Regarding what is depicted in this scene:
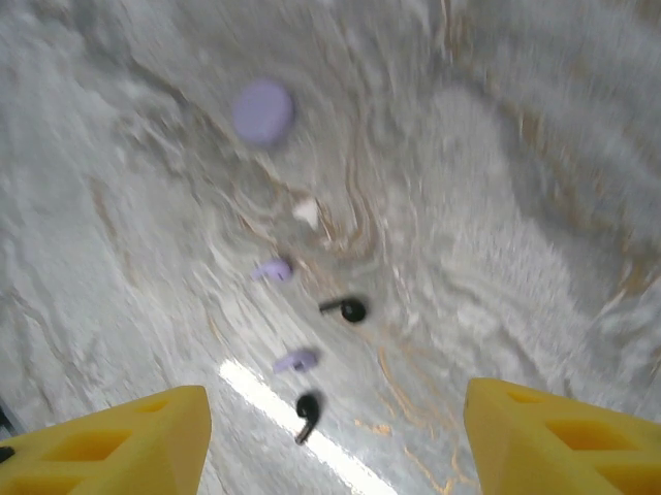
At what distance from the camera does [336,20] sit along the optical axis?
0.306m

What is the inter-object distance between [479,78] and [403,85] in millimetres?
50

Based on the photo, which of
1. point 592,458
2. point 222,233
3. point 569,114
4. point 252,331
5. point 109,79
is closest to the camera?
point 592,458

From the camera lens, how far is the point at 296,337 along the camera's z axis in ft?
0.910

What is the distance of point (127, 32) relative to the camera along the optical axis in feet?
1.281

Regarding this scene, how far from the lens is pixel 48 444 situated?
0.065m

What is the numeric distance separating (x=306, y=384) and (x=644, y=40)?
290 mm

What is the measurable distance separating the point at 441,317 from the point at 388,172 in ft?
0.331

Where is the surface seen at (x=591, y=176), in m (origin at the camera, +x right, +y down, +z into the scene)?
(0.148, -0.041, 0.228)

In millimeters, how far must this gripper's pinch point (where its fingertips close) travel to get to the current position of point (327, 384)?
180

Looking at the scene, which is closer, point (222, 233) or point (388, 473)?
point (388, 473)

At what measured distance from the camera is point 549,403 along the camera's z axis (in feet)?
0.246

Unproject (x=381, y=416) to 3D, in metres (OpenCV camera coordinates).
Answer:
(0.031, 0.104, 0.249)

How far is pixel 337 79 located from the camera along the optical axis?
298 millimetres

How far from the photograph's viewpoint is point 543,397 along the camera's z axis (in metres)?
0.078

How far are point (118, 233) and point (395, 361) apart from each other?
0.263 m

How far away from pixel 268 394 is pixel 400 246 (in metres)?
0.136

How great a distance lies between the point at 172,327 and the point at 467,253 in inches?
8.95

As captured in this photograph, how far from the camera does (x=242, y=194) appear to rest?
0.312 metres

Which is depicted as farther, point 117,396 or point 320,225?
point 117,396

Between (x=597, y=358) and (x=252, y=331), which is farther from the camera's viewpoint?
(x=252, y=331)

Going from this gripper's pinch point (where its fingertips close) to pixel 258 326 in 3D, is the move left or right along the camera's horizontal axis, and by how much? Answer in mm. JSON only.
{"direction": "left", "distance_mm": 54}

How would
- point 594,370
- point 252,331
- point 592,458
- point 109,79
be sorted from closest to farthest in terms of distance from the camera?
point 592,458 < point 594,370 < point 252,331 < point 109,79

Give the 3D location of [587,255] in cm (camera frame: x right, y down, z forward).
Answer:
(14.2, 0.4, 22.3)

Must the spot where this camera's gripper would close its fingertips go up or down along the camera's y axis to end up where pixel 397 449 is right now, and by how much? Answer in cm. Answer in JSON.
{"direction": "down", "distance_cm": 8.7}

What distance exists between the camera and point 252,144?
31.6 cm

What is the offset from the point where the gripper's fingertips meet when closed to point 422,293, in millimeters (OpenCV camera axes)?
(56, -7, 158)
